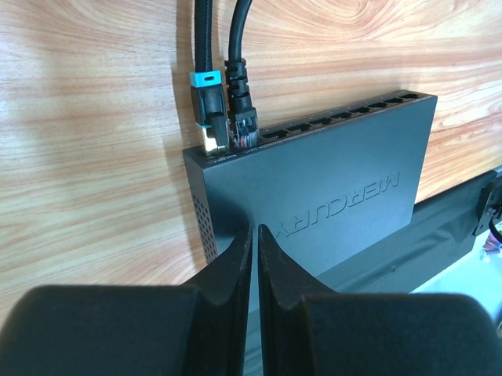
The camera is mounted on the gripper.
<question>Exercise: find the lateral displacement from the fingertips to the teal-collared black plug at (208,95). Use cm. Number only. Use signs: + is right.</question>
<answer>-1.8</answer>
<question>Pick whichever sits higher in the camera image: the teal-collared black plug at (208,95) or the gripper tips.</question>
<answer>the teal-collared black plug at (208,95)</answer>
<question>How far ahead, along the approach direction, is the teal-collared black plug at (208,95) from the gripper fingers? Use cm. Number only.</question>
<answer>2.6</answer>
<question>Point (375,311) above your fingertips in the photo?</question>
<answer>no</answer>
